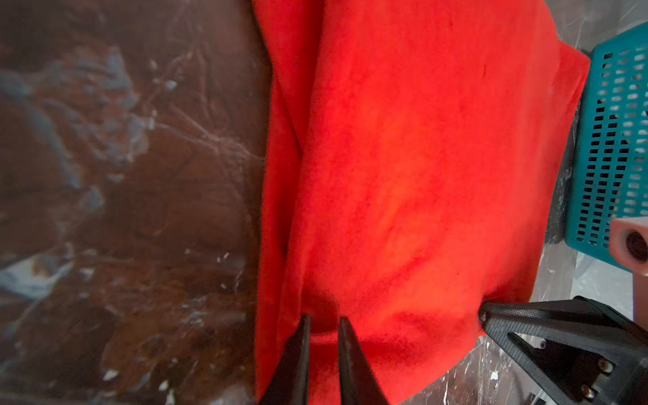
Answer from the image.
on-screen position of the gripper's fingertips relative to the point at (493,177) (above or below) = Below.
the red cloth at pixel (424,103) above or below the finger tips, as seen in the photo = Above.
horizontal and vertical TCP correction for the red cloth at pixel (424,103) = Right 45 millimetres and up 79 millimetres.
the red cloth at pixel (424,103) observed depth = 97 millimetres.
